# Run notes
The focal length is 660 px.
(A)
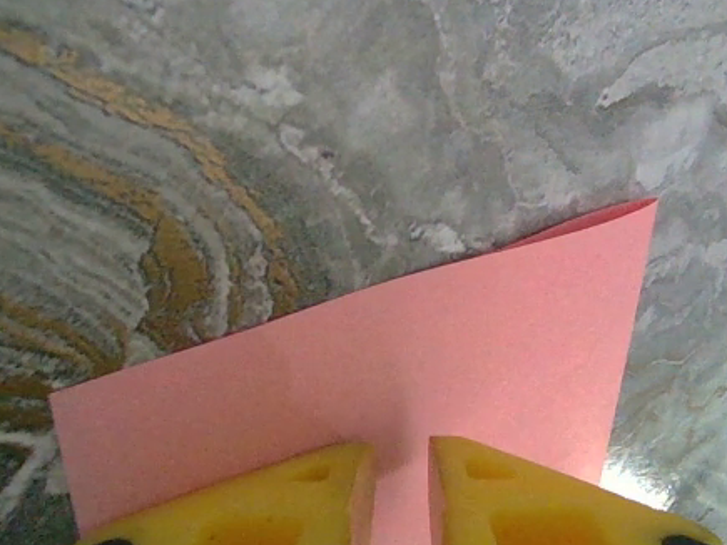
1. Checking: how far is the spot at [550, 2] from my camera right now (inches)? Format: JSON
{"value_in": 3.3}
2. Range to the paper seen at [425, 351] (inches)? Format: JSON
{"value_in": 3.6}
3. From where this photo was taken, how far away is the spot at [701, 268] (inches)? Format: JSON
{"value_in": 5.6}
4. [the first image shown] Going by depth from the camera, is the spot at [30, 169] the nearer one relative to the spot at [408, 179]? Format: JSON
{"value": true}
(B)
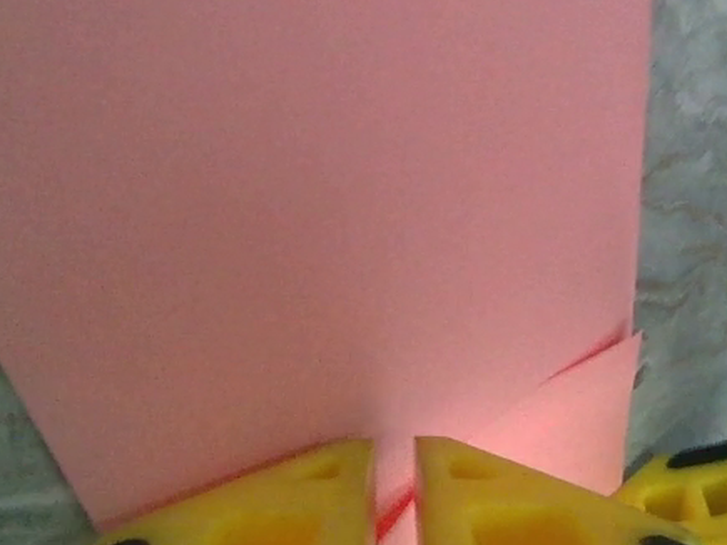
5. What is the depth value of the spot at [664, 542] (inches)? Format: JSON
{"value_in": 2.5}
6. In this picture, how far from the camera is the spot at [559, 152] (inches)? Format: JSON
{"value_in": 4.1}
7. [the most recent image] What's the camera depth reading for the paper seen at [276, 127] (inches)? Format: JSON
{"value_in": 2.8}
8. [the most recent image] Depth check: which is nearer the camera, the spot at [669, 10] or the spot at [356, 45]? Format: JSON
{"value": "spot at [356, 45]"}
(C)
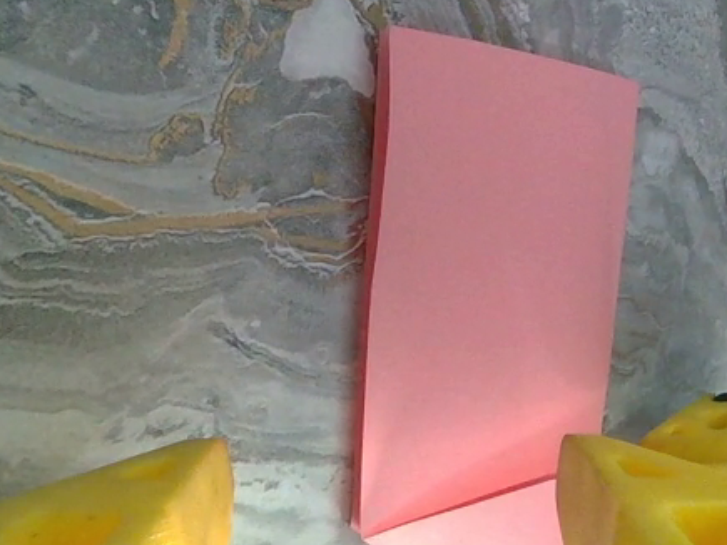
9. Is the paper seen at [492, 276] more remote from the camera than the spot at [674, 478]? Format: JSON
{"value": true}
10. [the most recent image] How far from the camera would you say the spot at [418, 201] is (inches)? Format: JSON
{"value_in": 5.4}
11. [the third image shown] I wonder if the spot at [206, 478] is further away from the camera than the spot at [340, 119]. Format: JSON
{"value": false}
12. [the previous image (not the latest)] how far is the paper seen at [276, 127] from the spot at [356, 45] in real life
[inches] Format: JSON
{"value_in": 0.5}
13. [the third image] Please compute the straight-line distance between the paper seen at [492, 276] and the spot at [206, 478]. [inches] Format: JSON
{"value_in": 3.6}
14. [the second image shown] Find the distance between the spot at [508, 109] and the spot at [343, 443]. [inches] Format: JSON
{"value_in": 2.0}
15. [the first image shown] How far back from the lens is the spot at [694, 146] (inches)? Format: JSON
{"value_in": 4.7}
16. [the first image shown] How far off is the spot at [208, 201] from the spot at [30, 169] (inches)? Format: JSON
{"value_in": 0.6}
